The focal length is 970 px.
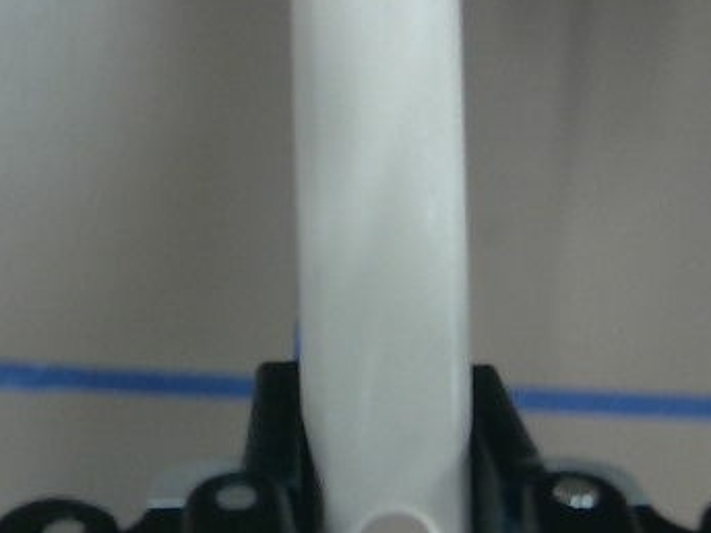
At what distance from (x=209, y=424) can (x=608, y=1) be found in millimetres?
185

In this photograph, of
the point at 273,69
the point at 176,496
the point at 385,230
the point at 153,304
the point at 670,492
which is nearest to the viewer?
the point at 176,496

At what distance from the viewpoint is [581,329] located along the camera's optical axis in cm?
31.5

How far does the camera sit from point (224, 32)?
0.265 meters

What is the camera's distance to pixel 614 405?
0.330 meters

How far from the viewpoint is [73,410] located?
324 millimetres

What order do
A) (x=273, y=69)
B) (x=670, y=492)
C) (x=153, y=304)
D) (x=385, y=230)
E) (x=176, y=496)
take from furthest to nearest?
1. (x=670, y=492)
2. (x=153, y=304)
3. (x=273, y=69)
4. (x=385, y=230)
5. (x=176, y=496)

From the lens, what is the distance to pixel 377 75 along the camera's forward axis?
0.439 ft

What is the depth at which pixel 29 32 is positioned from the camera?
26.3 cm

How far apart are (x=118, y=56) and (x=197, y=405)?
0.121 meters

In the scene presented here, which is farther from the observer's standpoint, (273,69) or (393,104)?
(273,69)

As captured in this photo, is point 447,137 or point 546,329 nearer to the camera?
point 447,137

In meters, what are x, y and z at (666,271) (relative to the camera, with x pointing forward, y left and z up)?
(0.306, -0.096, -0.001)

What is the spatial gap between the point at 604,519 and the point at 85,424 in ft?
0.813

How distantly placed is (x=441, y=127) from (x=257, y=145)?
151 mm

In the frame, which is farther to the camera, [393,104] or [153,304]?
[153,304]

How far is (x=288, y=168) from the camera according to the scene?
286 millimetres

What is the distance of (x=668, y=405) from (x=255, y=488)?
24.3 centimetres

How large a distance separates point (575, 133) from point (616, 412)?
102mm

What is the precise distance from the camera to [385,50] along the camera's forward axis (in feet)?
0.438

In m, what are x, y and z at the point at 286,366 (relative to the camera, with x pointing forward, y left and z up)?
(0.155, 0.011, -0.016)

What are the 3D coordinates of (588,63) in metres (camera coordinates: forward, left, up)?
(0.273, -0.066, 0.058)

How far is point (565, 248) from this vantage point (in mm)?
301
